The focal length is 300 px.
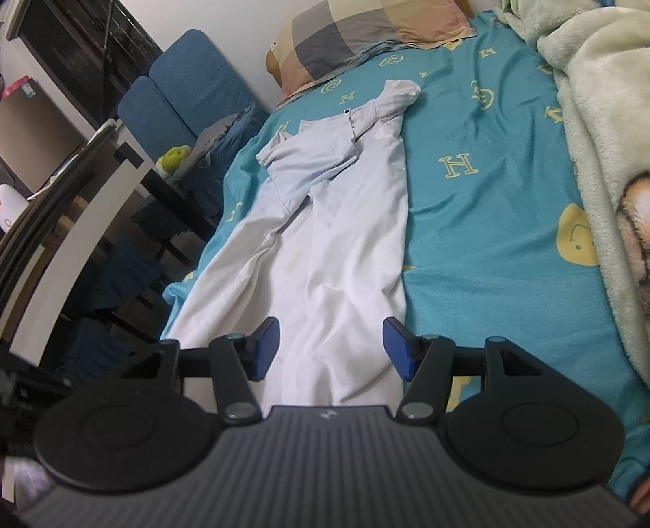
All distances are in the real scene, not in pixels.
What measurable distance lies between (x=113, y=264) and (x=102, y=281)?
0.10 metres

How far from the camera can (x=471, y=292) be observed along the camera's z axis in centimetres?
23.0

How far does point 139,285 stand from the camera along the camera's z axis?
44.41 inches

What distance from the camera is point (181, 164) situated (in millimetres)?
1120

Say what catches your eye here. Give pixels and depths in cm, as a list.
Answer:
- dark table (177, 201): 89.7 cm
- blue padded chair (190, 101): 121.2 cm
- checked pillow (365, 36): 77.5 cm

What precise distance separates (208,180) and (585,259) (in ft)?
3.93

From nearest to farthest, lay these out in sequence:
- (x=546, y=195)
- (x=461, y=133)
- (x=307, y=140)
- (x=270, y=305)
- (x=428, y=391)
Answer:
(x=428, y=391) → (x=546, y=195) → (x=270, y=305) → (x=461, y=133) → (x=307, y=140)

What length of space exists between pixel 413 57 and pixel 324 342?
77.5 centimetres

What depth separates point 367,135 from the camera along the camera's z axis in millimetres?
421

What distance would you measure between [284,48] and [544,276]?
1.10 m

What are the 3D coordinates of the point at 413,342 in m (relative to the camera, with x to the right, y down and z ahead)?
(0.029, 0.032, 0.102)

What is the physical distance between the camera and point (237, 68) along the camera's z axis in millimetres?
1172

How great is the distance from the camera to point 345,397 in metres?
0.19

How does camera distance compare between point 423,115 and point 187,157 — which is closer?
point 423,115

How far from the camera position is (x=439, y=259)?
0.26m

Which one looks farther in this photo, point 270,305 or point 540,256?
point 270,305

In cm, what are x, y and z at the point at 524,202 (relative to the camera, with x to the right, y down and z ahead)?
(19.7, -5.3, 26.1)

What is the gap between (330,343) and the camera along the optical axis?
23.2 centimetres
